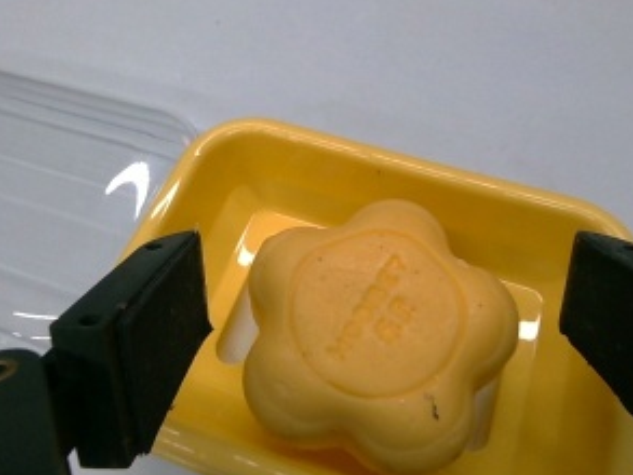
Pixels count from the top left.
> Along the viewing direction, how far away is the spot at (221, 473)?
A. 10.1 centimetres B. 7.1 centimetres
A.
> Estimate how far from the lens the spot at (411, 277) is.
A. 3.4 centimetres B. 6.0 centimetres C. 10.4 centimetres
C.
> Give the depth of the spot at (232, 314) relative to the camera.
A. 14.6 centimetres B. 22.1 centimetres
A.
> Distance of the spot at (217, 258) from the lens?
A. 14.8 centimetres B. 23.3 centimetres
A.
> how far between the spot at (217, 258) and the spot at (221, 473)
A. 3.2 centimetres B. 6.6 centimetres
B.
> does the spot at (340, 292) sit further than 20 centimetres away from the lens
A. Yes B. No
B.
